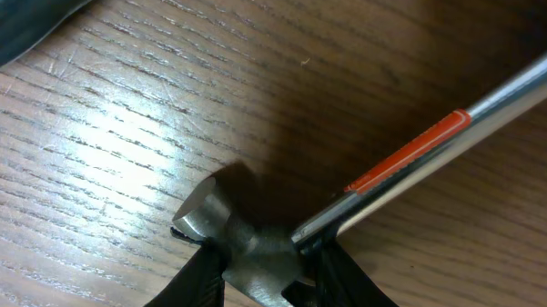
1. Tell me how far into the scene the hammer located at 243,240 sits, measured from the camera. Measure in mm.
83 mm
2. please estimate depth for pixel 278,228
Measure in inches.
3.4 in
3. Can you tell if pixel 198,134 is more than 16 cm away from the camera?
No
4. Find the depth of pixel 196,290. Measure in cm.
6.4 cm
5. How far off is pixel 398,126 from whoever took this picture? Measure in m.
0.083 m
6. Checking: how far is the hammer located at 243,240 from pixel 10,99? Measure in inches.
3.0 in
